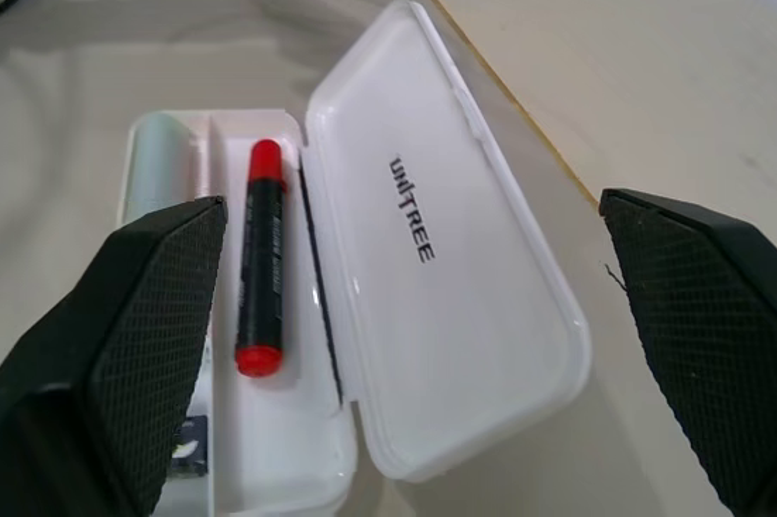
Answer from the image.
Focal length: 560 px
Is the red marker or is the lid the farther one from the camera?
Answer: red marker
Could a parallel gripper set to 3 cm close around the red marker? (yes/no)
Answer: yes
